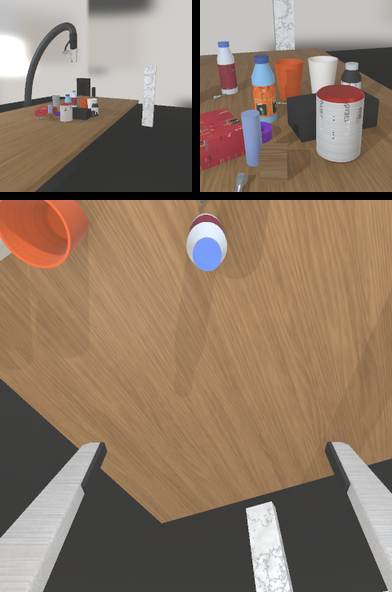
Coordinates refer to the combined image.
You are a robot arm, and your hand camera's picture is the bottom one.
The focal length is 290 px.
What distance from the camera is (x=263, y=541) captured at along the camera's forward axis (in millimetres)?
1899

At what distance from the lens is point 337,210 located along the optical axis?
0.387 m

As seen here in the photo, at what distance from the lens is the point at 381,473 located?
1868 millimetres

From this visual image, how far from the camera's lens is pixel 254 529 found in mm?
1986

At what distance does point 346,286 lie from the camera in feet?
1.472

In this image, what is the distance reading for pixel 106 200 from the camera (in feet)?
1.302

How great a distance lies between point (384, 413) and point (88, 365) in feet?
2.065

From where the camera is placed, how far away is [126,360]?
0.547 m

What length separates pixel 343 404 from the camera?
0.597 meters

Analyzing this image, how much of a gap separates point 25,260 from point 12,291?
0.500 feet

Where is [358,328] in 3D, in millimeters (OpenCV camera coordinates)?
(291, -120, 491)

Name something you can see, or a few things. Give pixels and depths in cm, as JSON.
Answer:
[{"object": "bottle", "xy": [207, 246], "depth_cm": 29.0}, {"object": "cup", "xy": [40, 229], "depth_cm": 39.5}]

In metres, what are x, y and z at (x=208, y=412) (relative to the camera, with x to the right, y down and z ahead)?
(0.030, 0.036, 0.620)
